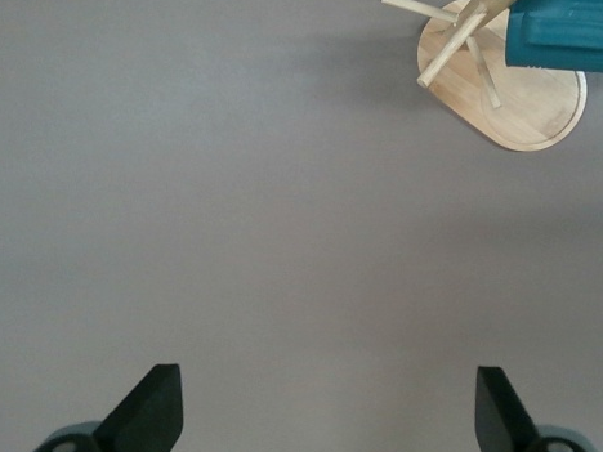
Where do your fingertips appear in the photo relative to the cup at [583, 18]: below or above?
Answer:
below
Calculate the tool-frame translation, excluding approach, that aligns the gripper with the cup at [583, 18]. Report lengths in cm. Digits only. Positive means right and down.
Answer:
[17.1, -18.1]
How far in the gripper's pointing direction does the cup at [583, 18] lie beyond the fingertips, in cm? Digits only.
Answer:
21.1
